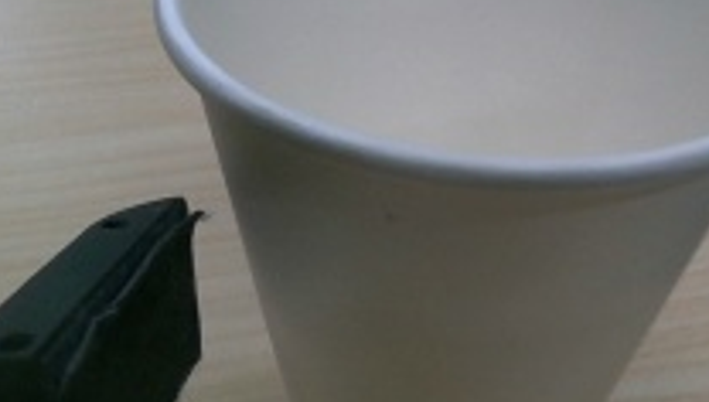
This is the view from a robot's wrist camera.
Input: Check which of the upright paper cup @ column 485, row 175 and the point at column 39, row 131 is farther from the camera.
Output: point at column 39, row 131
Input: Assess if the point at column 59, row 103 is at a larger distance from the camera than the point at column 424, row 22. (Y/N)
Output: Y.
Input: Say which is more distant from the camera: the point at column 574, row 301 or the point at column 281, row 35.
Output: point at column 281, row 35
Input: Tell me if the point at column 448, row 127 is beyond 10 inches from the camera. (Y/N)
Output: N.
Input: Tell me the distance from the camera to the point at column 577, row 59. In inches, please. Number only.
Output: 4.7
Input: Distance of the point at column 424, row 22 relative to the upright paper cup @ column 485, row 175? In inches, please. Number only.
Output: 2.9
